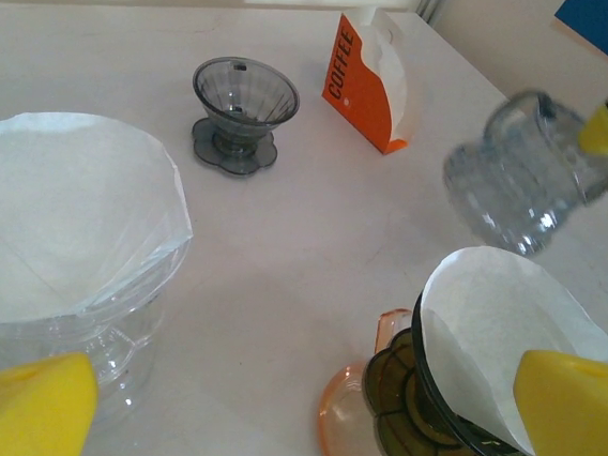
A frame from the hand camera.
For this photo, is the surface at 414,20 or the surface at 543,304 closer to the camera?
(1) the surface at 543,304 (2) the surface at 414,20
(1)
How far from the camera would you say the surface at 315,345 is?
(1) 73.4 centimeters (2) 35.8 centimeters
(2)
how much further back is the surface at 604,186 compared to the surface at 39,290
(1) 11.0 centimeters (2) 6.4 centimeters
(1)
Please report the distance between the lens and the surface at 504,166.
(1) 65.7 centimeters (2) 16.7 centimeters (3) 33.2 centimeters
(3)
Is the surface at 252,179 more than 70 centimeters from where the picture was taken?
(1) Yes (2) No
(2)
